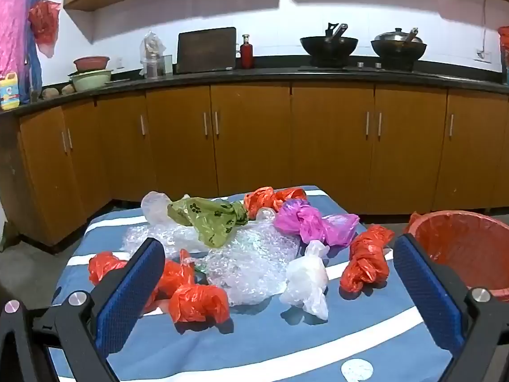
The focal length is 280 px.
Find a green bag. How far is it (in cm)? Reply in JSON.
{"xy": [214, 218], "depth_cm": 37.3}
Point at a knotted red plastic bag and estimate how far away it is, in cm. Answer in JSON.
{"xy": [368, 267], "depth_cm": 33.4}
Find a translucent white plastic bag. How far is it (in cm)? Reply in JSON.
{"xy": [306, 275], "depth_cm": 32.4}
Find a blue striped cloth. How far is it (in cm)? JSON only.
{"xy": [289, 380], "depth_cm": 21.5}
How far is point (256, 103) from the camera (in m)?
1.241
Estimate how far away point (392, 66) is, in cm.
135.6
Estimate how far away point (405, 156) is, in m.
1.234
